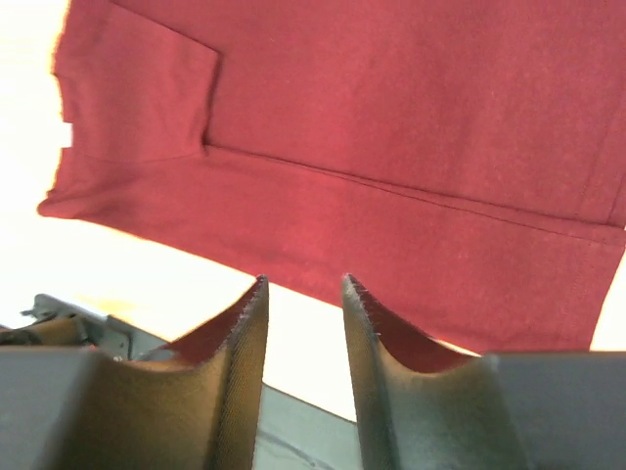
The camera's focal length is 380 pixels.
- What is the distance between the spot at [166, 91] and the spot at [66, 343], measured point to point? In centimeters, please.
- approximately 33.9 centimetres
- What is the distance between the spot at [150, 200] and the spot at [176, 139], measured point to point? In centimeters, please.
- approximately 8.2 centimetres
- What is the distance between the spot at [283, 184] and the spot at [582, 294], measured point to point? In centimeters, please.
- approximately 26.2 centimetres
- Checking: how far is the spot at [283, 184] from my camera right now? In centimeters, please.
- approximately 37.1 centimetres
